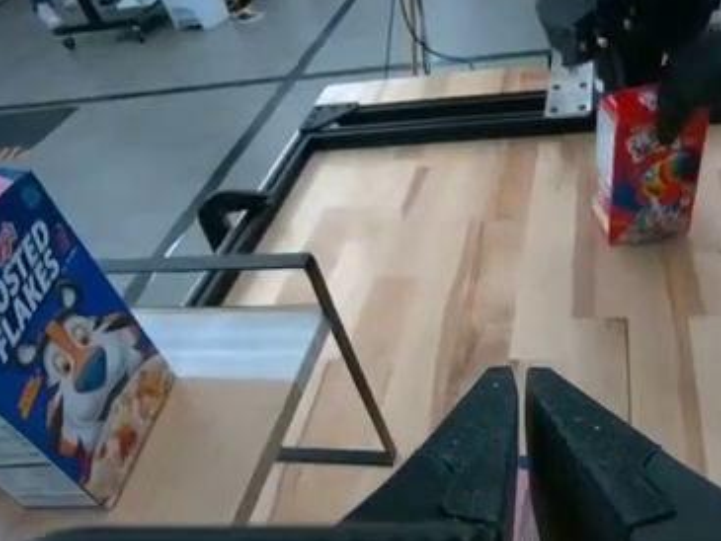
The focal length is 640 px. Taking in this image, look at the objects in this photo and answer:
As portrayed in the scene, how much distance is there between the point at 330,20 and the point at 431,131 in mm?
3312

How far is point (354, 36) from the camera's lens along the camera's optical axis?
3.506 metres

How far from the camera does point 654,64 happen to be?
416 mm

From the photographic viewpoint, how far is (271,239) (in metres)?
0.669

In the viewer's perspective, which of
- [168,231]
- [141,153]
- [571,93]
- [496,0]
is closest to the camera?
[571,93]

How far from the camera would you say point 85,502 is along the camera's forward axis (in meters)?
0.277

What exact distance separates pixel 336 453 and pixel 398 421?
0.047 meters

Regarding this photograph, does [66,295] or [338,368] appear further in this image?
[338,368]

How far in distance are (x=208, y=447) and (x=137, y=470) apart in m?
0.031

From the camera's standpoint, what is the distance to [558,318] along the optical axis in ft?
1.582

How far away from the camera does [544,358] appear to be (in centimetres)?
45.7

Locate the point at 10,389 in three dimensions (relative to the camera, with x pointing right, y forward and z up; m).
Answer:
(-0.119, 0.241, -0.042)

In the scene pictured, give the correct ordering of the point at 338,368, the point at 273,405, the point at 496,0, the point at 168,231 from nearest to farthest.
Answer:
the point at 273,405 → the point at 338,368 → the point at 168,231 → the point at 496,0

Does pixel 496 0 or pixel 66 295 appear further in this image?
pixel 496 0

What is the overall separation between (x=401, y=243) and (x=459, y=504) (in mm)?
549

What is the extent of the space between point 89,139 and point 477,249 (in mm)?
3060

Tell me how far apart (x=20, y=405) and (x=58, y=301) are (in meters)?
0.042

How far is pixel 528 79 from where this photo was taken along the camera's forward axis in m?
0.780

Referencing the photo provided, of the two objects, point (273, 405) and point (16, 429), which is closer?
point (16, 429)

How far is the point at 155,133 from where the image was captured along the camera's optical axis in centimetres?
313.8

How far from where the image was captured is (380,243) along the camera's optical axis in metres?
0.616

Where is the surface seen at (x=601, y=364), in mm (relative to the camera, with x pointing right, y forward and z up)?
(173, 437, -67)

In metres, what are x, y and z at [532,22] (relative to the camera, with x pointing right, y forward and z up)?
(0.846, 3.065, 1.218)
